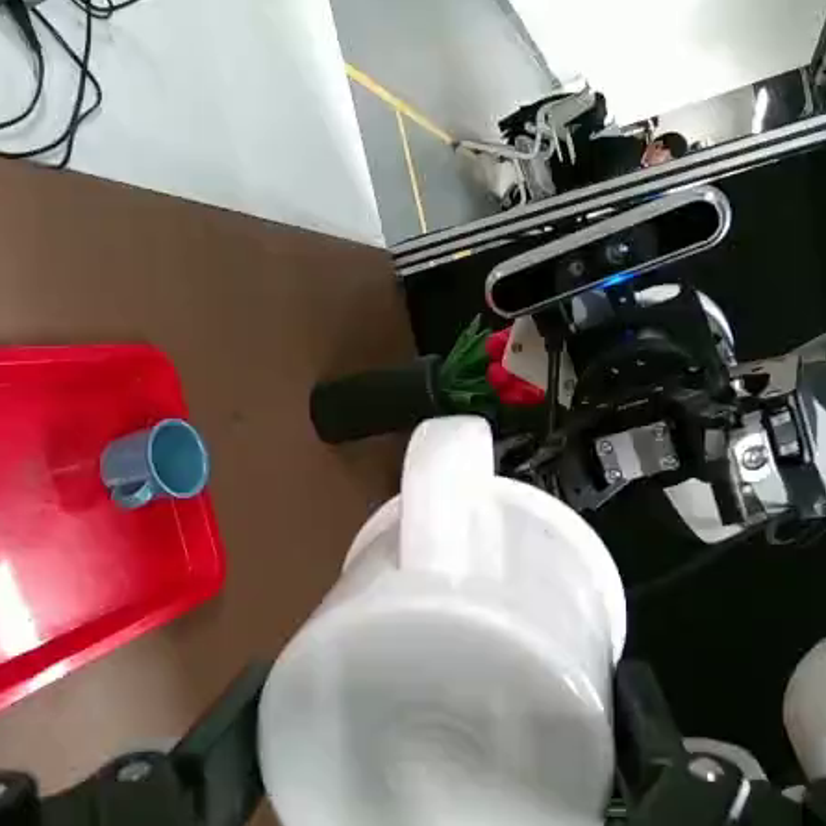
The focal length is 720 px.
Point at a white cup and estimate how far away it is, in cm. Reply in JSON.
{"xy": [438, 704], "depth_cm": 12.1}
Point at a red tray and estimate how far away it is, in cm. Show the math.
Position in the image: (26, 578)
Edge pixels: (58, 347), (58, 676)
Span in the image = 676 - 347 = 329 px
Real span ~ 27.4 cm
Depth = focal length * real span / span in the image = 720 * 27.4 / 329 = 60.0 cm
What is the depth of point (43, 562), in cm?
59.6
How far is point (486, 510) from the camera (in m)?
0.148
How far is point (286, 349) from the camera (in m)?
0.988
